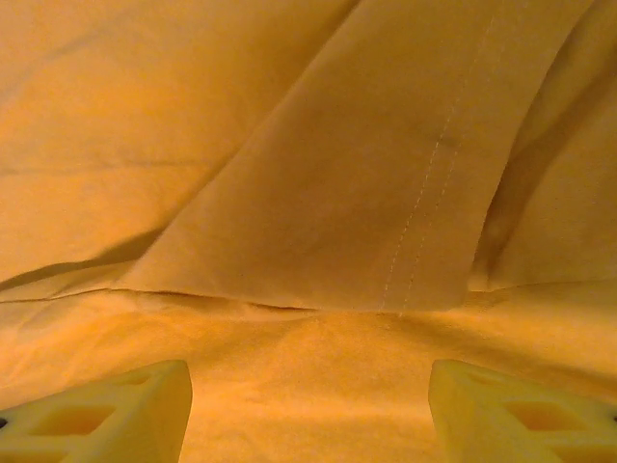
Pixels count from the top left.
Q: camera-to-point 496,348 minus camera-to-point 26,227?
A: about -5.1 centimeters
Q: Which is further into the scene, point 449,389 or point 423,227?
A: point 423,227
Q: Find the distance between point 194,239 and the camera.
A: about 12.4 centimeters
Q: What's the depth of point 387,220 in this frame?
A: about 11.6 centimeters
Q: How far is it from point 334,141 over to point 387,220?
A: about 2.9 centimeters
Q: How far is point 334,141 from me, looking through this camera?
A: about 11.4 centimeters
